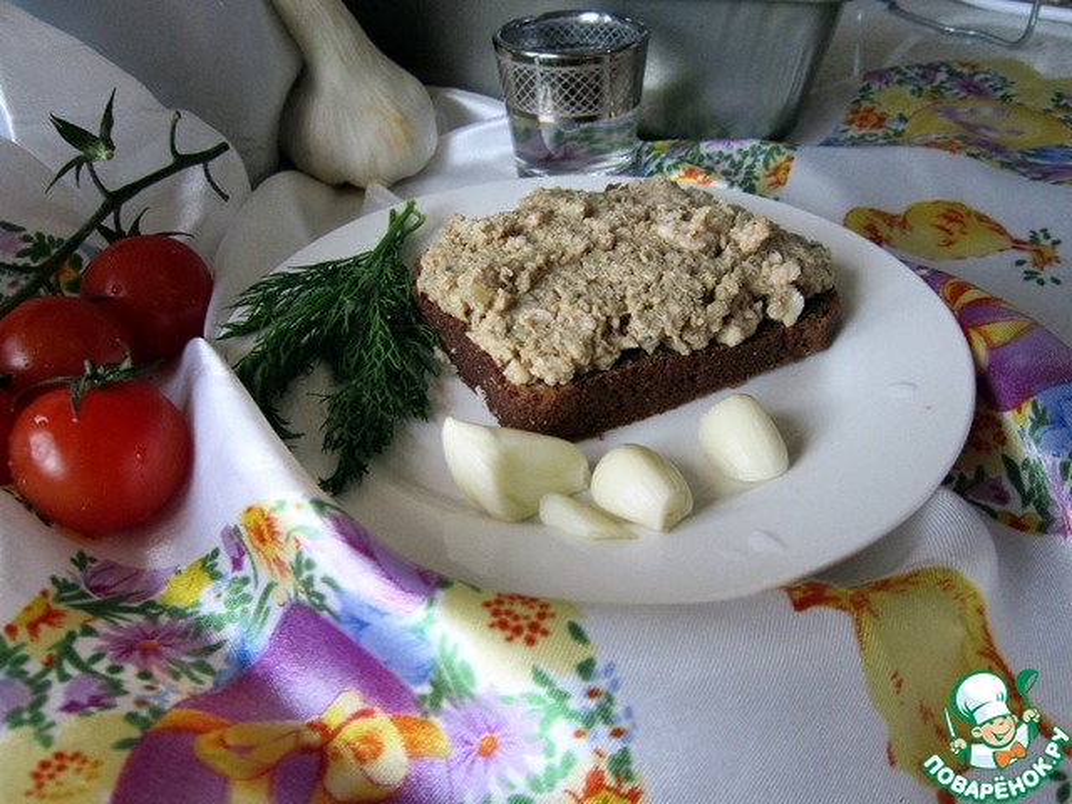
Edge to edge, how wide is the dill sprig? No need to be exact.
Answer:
6 cm
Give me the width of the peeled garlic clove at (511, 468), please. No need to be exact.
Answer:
2 cm
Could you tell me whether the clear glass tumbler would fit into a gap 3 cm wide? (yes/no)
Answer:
no
